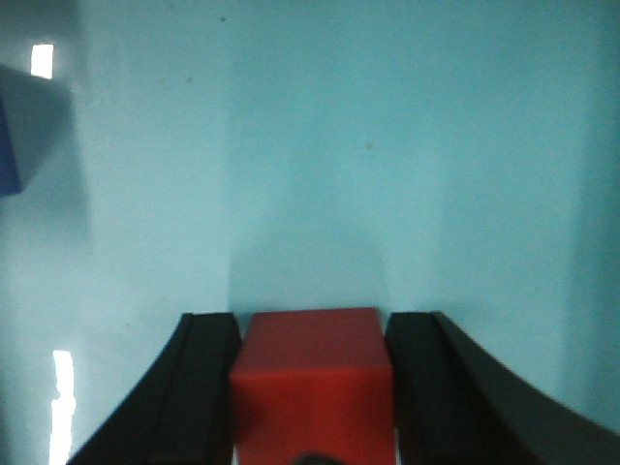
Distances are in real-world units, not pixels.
Operator: The spot at (x=481, y=103) from the spot at (x=174, y=51), distance? Tell me briefly.
Robot: About 9cm.
Operator: Give the depth of the spot at (x=44, y=133) relative to the camera. Tell me briefly.
Robot: I'd estimate 14cm.
Operator: How far does the camera sit from the spot at (x=174, y=51)? Tell me briefly.
Robot: 13cm from the camera.
Operator: Quick one: depth of the spot at (x=536, y=217)? Tell me briefly.
Robot: About 14cm from the camera.
Operator: Compute the depth of the spot at (x=481, y=103) in camera coordinates. Tell me briefly.
Robot: About 14cm.
Operator: what is distance of the spot at (x=573, y=449) to the camera
Tell me briefly.
Robot: It's about 6cm away.
Operator: Depth to the spot at (x=345, y=283), please. Tell me briefly.
Robot: 14cm or so.
